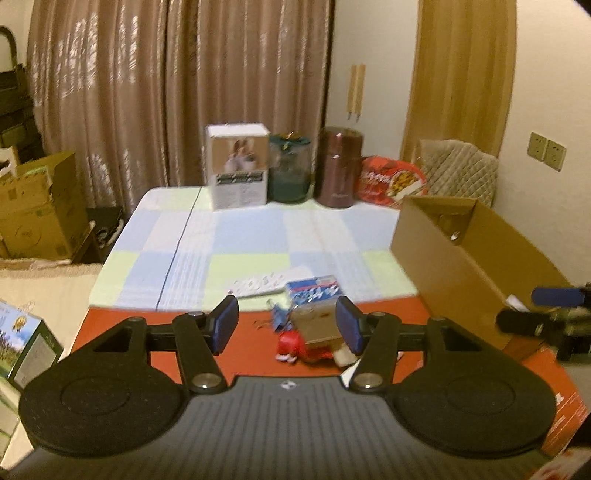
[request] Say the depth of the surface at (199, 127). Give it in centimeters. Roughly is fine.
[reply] 136 centimeters
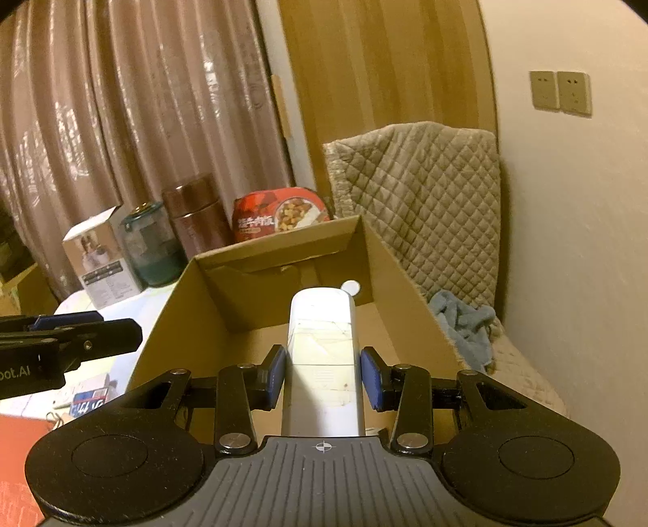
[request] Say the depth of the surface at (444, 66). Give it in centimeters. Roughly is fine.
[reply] 53 centimeters
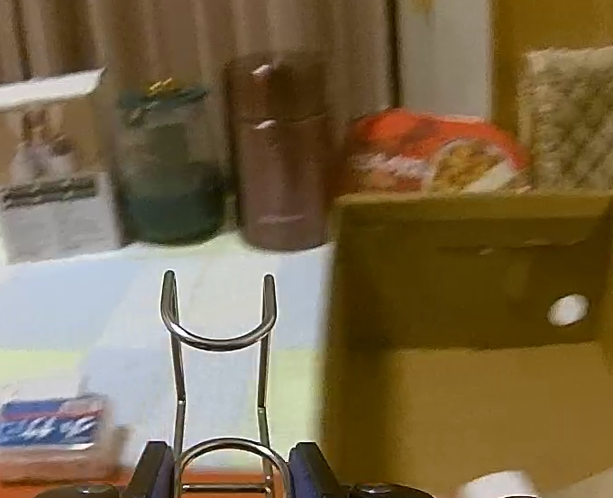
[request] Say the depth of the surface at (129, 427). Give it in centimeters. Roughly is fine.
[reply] 45 centimeters
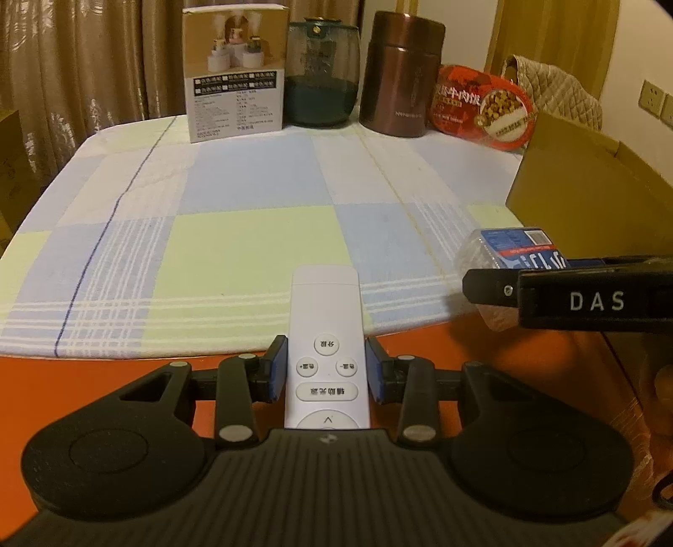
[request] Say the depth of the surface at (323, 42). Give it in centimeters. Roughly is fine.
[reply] 34 centimeters
